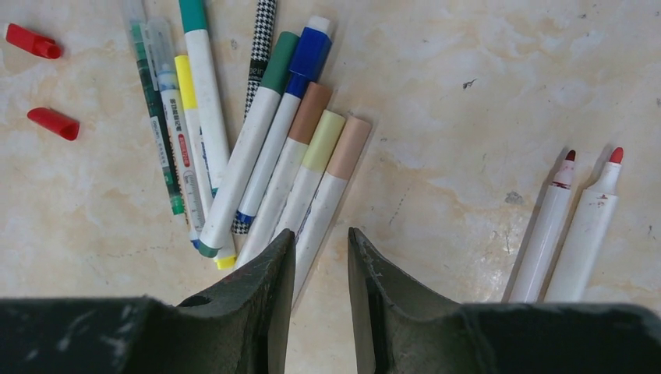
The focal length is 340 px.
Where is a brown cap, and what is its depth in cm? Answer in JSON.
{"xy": [317, 93], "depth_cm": 17.1}
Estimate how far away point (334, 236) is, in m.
0.182
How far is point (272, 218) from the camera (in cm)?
18.4
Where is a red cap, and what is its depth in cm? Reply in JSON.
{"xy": [54, 121], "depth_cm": 21.5}
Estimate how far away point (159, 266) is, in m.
0.214
